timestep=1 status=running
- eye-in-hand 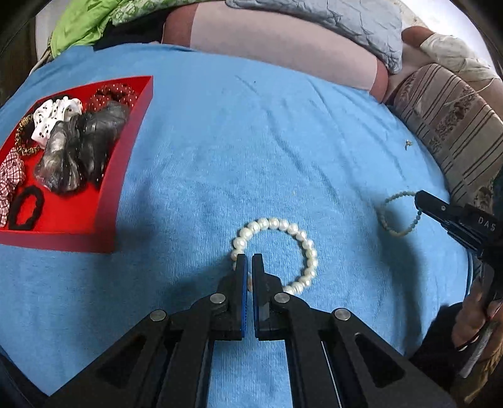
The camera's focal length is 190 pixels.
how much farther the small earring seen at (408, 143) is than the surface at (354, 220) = 0.202 metres
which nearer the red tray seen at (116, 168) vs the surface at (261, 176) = the red tray seen at (116, 168)
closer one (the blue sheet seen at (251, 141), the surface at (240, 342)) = the surface at (240, 342)
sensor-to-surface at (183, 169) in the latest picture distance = 0.170 metres
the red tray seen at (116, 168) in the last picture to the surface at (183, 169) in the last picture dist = 0.063 metres
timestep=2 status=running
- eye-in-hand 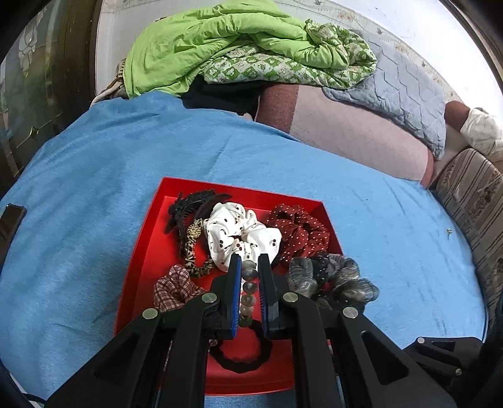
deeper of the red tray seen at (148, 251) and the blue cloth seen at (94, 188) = the blue cloth
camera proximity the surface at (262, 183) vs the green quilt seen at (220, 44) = the surface at (262, 183)
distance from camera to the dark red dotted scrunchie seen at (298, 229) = 0.228 metres
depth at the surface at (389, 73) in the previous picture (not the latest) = 0.467 metres
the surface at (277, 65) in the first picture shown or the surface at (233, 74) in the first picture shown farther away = the surface at (277, 65) in the first picture shown
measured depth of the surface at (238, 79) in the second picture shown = 0.475 metres
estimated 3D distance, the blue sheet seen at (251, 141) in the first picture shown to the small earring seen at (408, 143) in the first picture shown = 0.500 metres
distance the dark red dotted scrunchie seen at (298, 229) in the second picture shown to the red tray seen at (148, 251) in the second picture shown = 0.178 metres
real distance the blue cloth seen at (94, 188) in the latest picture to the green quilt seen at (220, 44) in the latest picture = 0.529 metres
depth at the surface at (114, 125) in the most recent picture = 0.351 metres
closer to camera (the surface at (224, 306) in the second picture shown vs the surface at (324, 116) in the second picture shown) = the surface at (224, 306) in the second picture shown
